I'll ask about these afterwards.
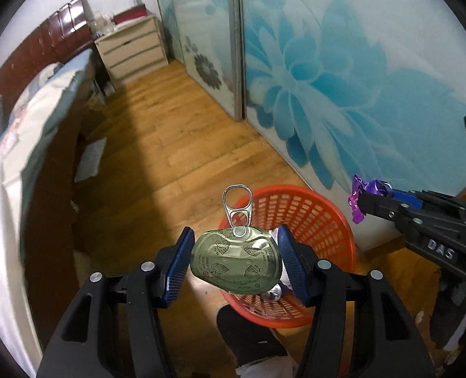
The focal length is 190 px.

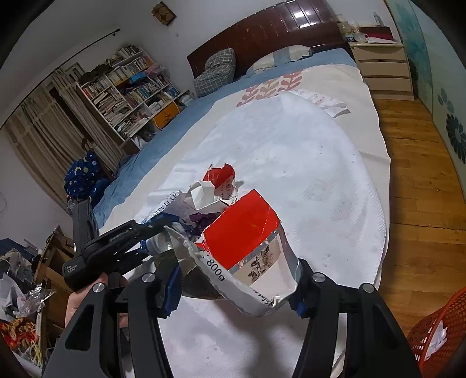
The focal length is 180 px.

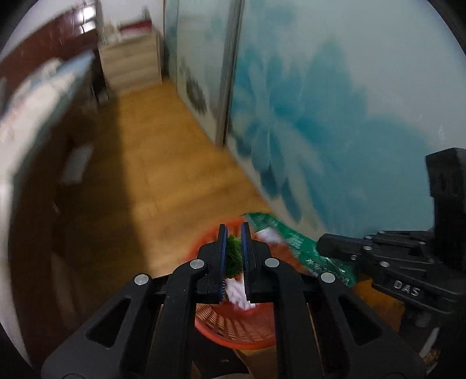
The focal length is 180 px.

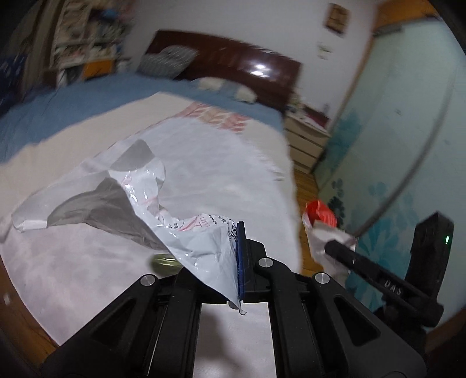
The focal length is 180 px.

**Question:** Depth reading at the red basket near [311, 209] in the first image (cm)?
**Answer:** The distance from the camera to the red basket near [311, 209] in the first image is 37.4 centimeters.

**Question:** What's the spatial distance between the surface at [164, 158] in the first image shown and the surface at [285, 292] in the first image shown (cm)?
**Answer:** The distance of the surface at [164, 158] in the first image shown from the surface at [285, 292] in the first image shown is about 66.2 centimeters.

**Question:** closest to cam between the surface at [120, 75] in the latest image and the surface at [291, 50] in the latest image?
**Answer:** Checking the surface at [120, 75] in the latest image against the surface at [291, 50] in the latest image, the one with less depth is the surface at [120, 75] in the latest image.

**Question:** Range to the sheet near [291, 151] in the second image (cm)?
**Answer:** From where the picture was taken, the sheet near [291, 151] in the second image is about 28.1 centimeters away.

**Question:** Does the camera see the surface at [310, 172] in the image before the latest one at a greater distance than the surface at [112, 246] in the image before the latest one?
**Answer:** No

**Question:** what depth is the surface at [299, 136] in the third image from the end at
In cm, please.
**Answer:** The estimated depth of the surface at [299, 136] in the third image from the end from the camera is 29.2 centimeters.

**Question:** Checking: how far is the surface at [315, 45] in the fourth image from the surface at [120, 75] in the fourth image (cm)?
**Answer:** The vector from the surface at [315, 45] in the fourth image to the surface at [120, 75] in the fourth image has a length of 201.9 centimeters.

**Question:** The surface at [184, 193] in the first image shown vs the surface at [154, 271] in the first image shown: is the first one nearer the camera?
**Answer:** No

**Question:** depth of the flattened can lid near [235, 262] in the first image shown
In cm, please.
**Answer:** The flattened can lid near [235, 262] in the first image shown has a depth from the camera of 9.8 centimeters.

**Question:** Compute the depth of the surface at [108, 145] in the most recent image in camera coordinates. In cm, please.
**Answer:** Seen from the camera, the surface at [108, 145] in the most recent image lies at a depth of 44.3 centimeters.

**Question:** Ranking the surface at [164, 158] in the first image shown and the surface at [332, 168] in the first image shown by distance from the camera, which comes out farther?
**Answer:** Of the two, the surface at [164, 158] in the first image shown and the surface at [332, 168] in the first image shown, the farther is the surface at [164, 158] in the first image shown.

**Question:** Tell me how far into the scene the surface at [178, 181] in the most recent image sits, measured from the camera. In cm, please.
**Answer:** The estimated depth of the surface at [178, 181] in the most recent image from the camera is 42.5 centimeters.

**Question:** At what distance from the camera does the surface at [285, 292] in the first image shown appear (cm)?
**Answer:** The surface at [285, 292] in the first image shown has a depth from the camera of 41.2 centimeters.

